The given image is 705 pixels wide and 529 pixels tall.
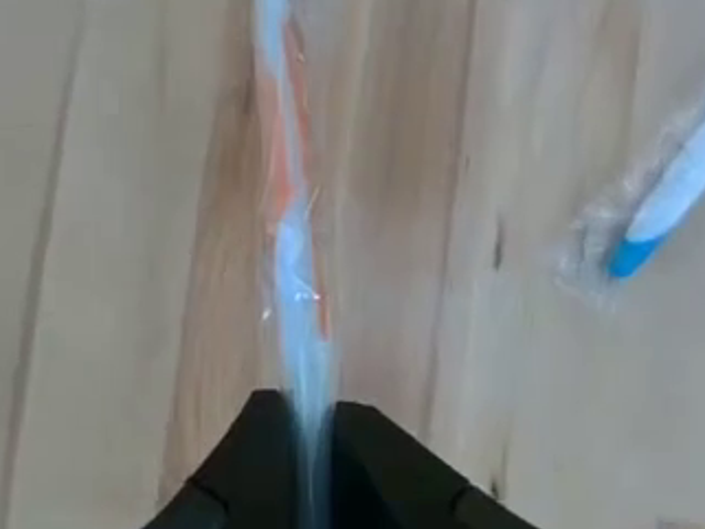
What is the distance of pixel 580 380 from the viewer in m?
0.233

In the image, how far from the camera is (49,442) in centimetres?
19.8

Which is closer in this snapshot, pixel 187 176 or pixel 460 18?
pixel 187 176

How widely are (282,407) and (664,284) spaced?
0.587 ft

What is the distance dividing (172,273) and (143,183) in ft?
0.094

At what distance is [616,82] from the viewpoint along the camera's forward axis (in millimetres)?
244

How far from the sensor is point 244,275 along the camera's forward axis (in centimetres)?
21.5

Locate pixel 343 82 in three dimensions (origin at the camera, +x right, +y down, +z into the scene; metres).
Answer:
(-0.004, -0.056, 0.227)

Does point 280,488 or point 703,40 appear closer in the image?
point 280,488

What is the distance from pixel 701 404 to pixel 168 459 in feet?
0.549

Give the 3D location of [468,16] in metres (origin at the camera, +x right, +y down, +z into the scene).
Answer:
(0.035, -0.078, 0.237)

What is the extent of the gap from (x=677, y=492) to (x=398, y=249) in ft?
0.380

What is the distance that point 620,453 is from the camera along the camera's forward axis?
234mm

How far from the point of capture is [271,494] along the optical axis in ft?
0.230

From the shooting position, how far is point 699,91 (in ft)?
0.819

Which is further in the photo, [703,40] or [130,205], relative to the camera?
[703,40]

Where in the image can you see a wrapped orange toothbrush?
(286, 165)

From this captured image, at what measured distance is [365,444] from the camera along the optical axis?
0.282ft
